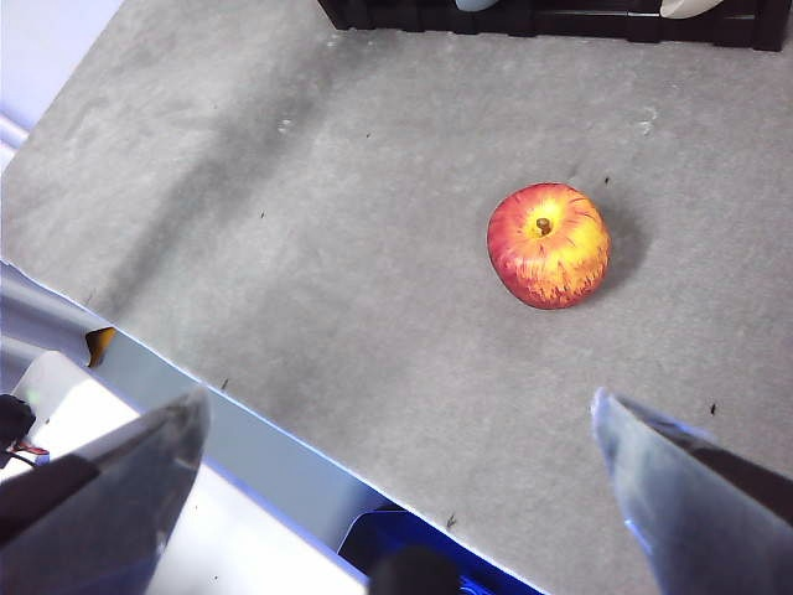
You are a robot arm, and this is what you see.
With respect to the gripper tips, the lateral displacement of the apple at column 548, row 243 is 8.1 cm to the right.
In the pointing direction, the distance still to close between the jaws and the apple at column 548, row 243 is 18.9 cm.
